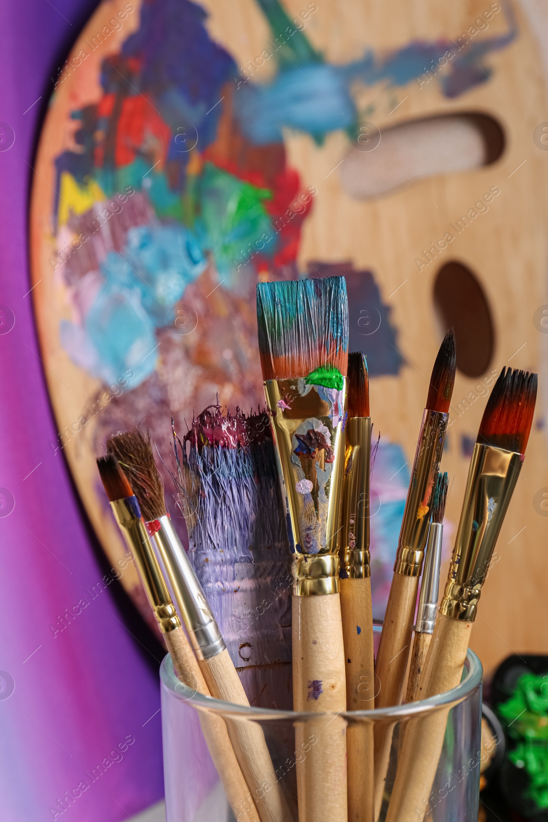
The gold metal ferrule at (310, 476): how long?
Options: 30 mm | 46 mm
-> 46 mm
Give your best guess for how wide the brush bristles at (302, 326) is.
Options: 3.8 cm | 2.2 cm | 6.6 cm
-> 2.2 cm
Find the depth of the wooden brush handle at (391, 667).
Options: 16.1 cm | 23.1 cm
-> 23.1 cm
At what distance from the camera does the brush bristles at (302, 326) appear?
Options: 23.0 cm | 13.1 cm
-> 23.0 cm
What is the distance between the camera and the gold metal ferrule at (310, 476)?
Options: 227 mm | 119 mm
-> 227 mm
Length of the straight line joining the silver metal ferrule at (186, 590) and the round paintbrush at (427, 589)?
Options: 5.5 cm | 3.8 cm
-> 5.5 cm
